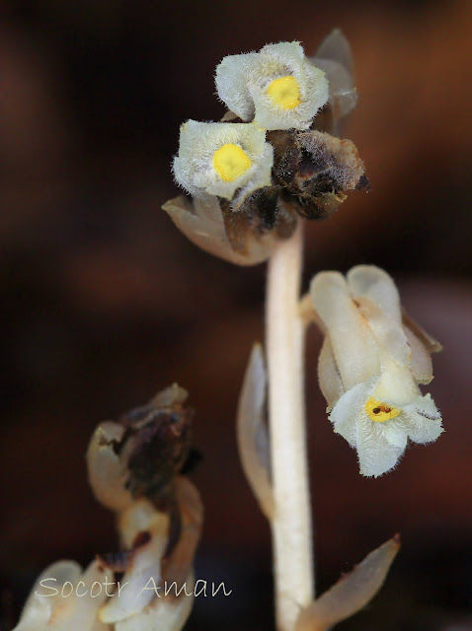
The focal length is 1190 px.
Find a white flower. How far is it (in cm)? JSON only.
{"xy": [373, 368], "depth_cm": 11.3}
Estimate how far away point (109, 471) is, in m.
0.12
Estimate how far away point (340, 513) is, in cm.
15.9
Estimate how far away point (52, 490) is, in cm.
16.6
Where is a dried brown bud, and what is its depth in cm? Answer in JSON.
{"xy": [316, 171], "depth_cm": 10.9}
